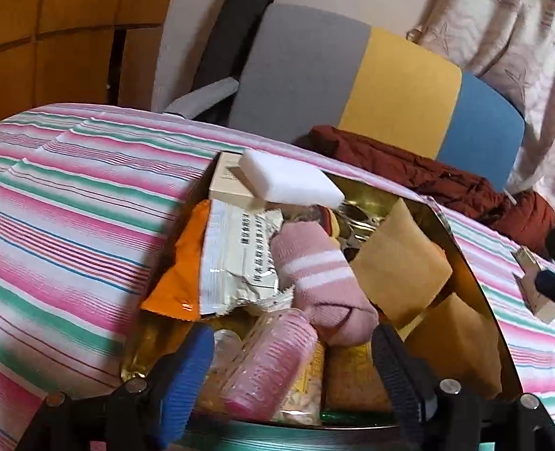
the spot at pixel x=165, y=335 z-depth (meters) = 0.179
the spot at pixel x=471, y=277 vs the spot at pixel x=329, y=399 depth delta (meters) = 0.084
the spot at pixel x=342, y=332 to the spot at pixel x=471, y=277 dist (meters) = 0.167
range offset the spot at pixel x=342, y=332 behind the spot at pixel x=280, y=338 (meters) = 0.028
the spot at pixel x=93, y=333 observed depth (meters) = 0.168
